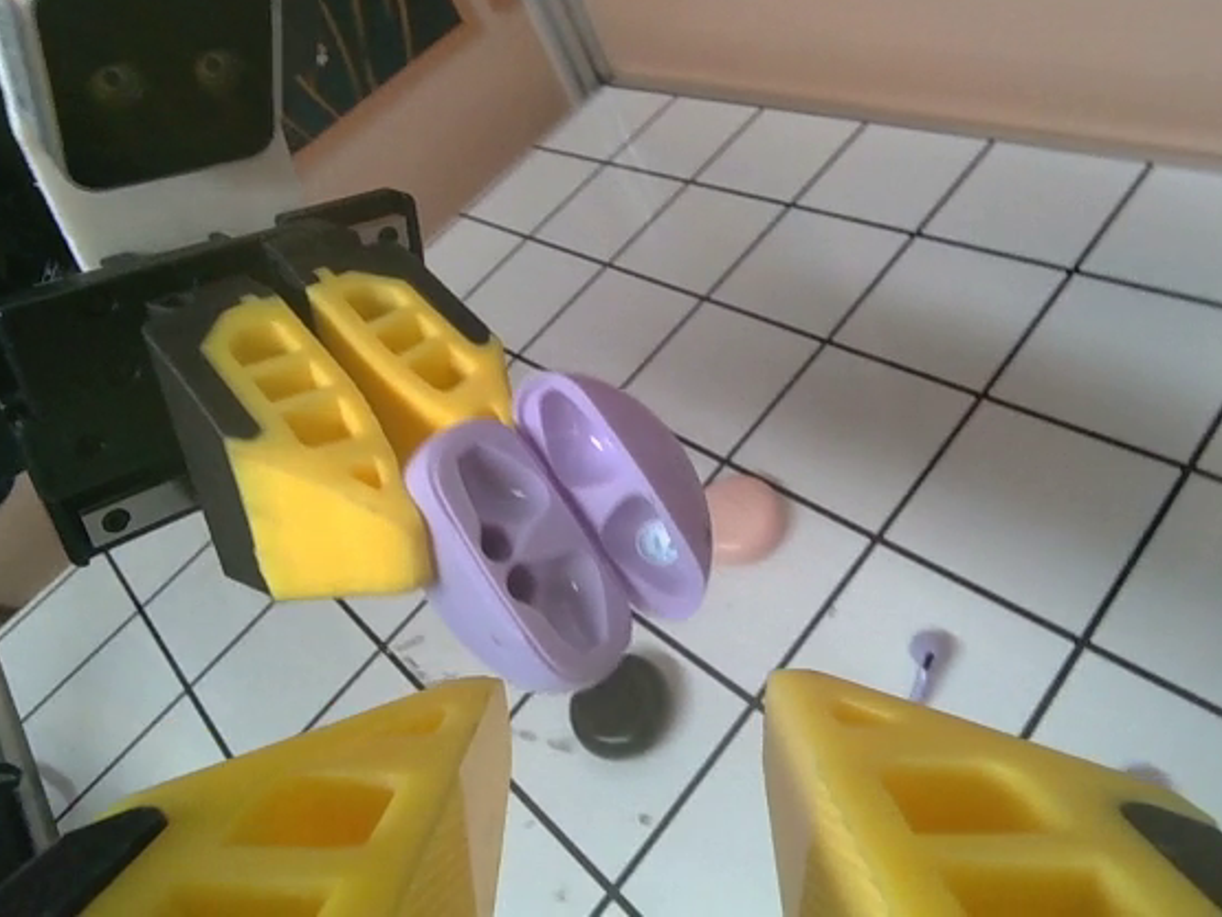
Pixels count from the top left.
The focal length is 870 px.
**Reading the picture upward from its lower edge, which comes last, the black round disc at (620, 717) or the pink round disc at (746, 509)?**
the pink round disc

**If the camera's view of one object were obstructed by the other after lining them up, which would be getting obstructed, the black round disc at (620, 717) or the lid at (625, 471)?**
the black round disc

